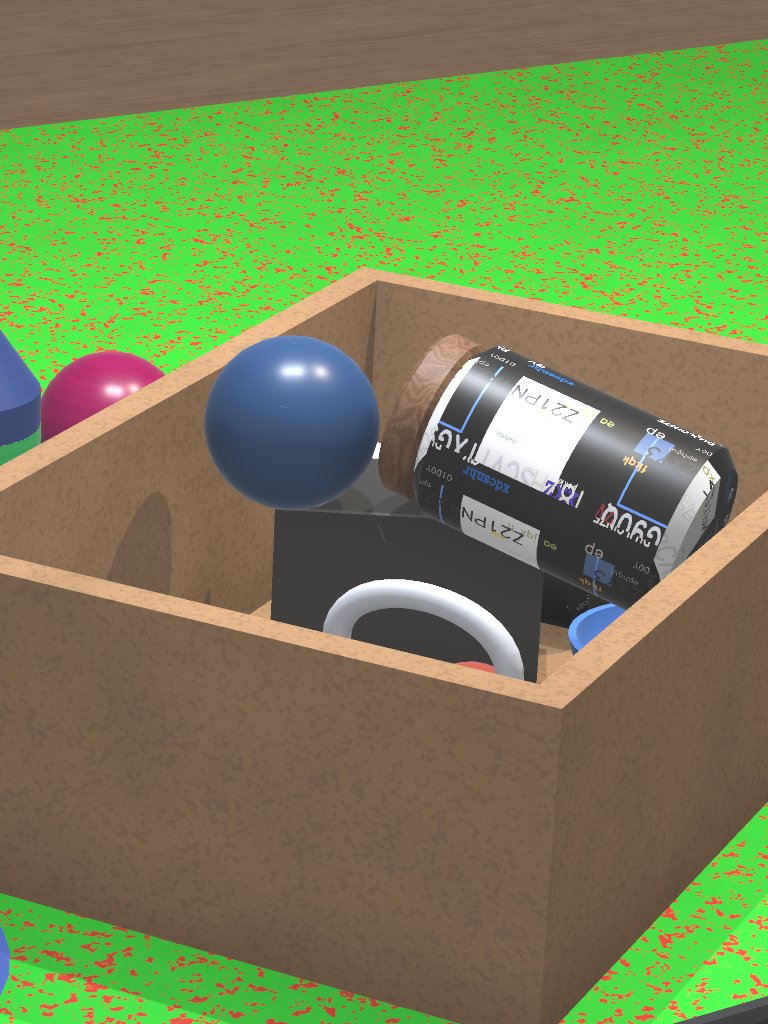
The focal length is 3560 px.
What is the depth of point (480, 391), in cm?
131.3
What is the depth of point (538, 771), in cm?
112.5
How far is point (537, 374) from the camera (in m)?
1.32
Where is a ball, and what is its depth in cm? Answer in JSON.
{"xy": [291, 422], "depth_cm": 132.3}
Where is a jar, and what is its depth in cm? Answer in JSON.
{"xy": [553, 469], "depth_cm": 129.8}
